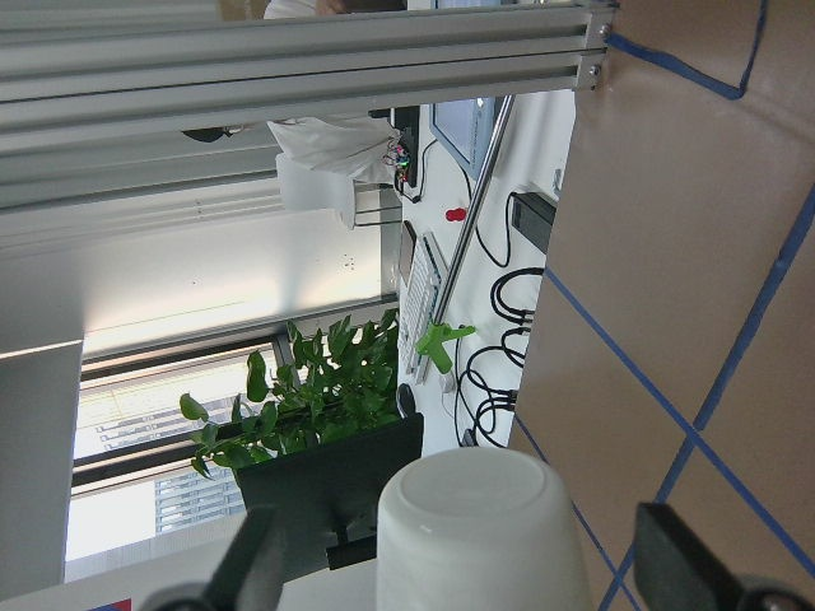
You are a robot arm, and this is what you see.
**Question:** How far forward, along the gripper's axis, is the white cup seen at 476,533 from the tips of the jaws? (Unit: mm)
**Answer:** 28

